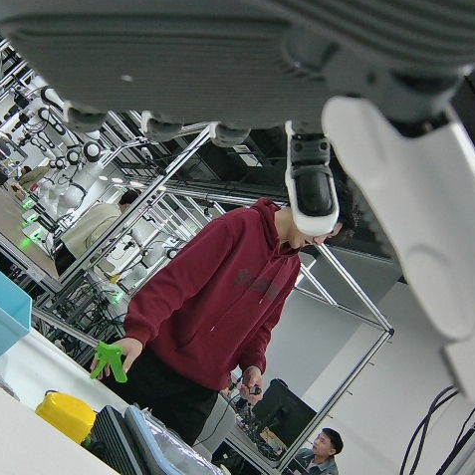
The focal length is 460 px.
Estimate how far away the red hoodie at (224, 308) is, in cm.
151.5
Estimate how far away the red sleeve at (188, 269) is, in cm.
147.3
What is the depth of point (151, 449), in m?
0.764
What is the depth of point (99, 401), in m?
1.126
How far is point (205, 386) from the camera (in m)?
1.519
